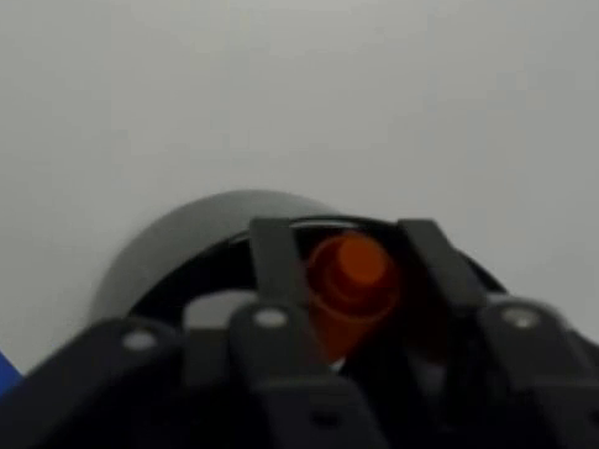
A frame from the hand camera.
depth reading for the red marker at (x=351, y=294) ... 15.6 centimetres
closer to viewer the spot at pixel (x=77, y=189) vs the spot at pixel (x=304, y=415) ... The spot at pixel (x=304, y=415)
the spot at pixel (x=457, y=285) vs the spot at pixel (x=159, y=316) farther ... The spot at pixel (x=159, y=316)
